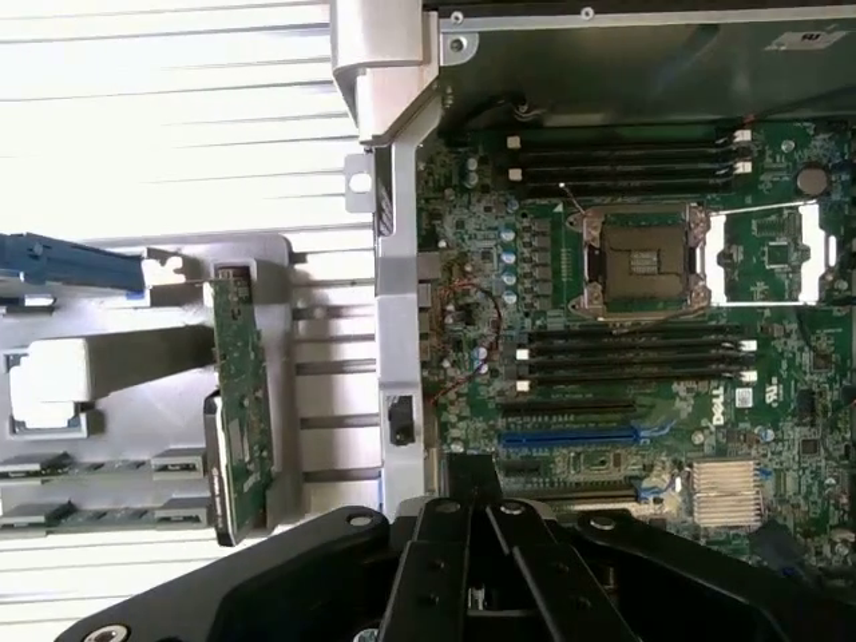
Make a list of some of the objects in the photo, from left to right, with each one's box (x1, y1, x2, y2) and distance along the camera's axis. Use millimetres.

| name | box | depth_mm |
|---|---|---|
| blue plastic part | [0, 234, 146, 292] | 248 |
| green motherboard | [205, 266, 273, 546] | 314 |
| green motherboard | [419, 122, 856, 578] | 355 |
| blue plastic part | [499, 427, 639, 449] | 354 |

